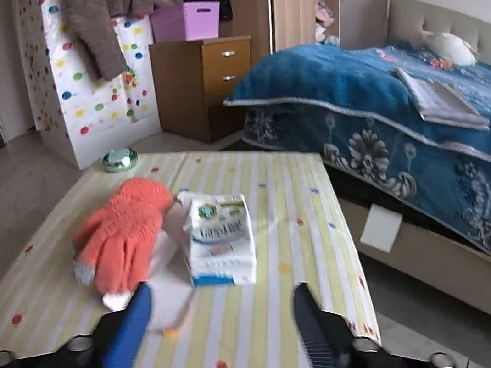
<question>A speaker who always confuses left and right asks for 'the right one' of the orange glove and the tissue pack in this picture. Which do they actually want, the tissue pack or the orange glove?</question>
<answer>the orange glove</answer>
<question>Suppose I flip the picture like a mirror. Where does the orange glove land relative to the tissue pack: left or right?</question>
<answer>right</answer>
